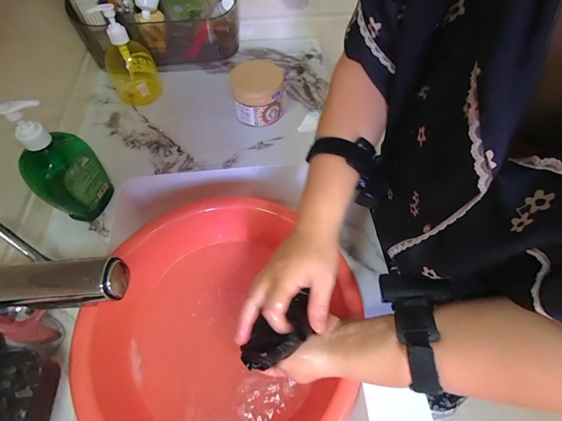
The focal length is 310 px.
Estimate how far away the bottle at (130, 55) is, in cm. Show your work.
Opposite edges: (102, 3), (147, 104)
True span ≈ 20.6 cm
Span in the image = √((147 - 102)² + (104 - 3)²) = 111 px
Depth = focal length × true span / span in the image = 310 × 20.6 / 111 = 57.5 cm
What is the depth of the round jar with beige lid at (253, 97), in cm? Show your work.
Opposite edges: (256, 59), (256, 127)
True span ≈ 12.7 cm
Span in the image = 127 - 59 = 68 px
Depth = focal length × true span / span in the image = 310 × 12.7 / 68 = 57.9 cm
